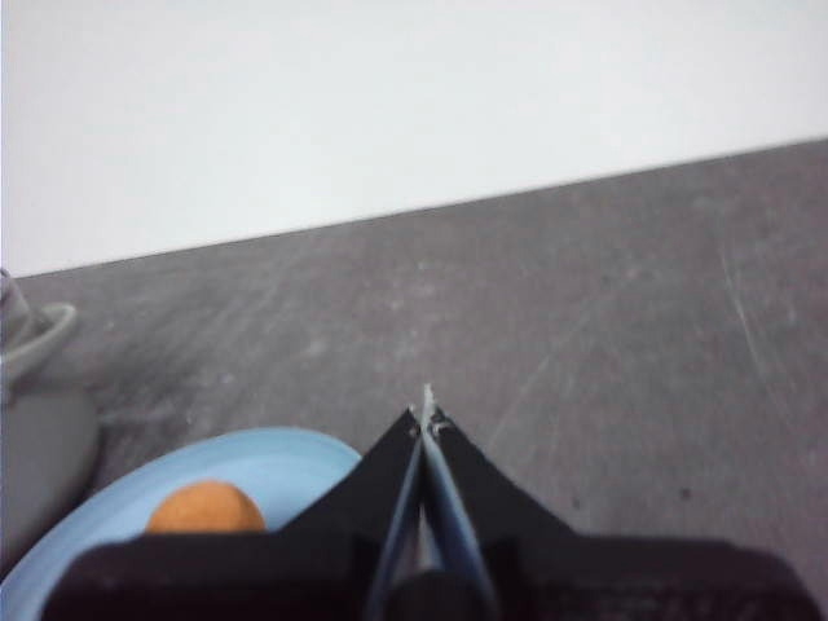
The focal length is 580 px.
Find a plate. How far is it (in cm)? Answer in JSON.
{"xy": [258, 471], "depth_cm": 35.7}
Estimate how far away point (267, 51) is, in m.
0.713
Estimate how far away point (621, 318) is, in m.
0.439
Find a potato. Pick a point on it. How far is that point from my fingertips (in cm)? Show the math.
Where the fingertips would meet: at (423, 421), depth ≈ 13.4 cm
Potato: at (206, 510), depth ≈ 26.5 cm
Ahead = object depth − fingertip depth = 26.5 − 13.4 = 13.1 cm
Right of the fingertips ≈ -9.8 cm
Down from the fingertips ≈ 6.6 cm
Distance = √(ahead² + right² + down²) = √(13.1² + (-9.8)² + 6.6²) = 17.6 cm
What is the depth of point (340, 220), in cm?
80.7
